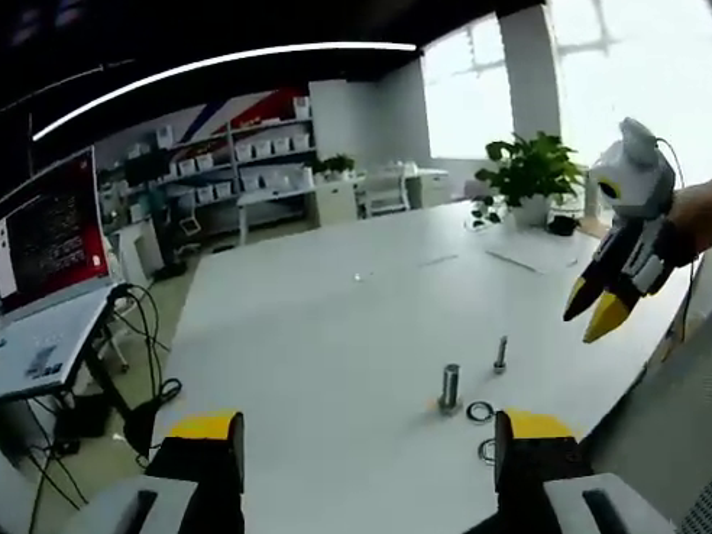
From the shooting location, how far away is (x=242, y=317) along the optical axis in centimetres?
63.7

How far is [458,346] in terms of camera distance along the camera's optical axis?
1.486 ft

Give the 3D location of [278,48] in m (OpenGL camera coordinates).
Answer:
(-1.070, 3.000, -3.335)

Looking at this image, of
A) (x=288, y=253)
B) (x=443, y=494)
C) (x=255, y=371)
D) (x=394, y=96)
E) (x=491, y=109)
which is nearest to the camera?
(x=443, y=494)

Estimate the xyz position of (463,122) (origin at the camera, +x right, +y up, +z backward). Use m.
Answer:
(1.248, 1.713, -3.174)

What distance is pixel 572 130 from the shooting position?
5.990ft

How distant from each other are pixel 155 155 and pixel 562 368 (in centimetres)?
422.2

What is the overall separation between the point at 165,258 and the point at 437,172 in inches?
141.45

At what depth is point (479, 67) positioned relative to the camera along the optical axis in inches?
102.51

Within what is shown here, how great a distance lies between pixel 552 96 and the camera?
6.054 feet

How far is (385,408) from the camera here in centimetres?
35.5

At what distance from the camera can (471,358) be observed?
0.422m

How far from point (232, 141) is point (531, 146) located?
16.974ft

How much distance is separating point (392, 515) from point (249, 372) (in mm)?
319

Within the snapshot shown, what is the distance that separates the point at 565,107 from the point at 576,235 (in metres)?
1.741

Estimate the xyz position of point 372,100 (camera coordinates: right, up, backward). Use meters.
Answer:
(0.301, 3.209, -5.307)

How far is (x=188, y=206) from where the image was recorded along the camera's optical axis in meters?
4.499

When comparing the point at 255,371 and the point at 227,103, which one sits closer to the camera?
the point at 255,371

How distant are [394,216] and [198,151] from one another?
4.865 meters

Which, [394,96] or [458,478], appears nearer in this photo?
[458,478]

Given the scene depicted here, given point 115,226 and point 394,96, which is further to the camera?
point 394,96

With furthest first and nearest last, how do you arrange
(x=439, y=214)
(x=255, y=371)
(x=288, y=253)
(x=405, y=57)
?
1. (x=405, y=57)
2. (x=439, y=214)
3. (x=288, y=253)
4. (x=255, y=371)

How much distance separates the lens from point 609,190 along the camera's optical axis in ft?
0.668
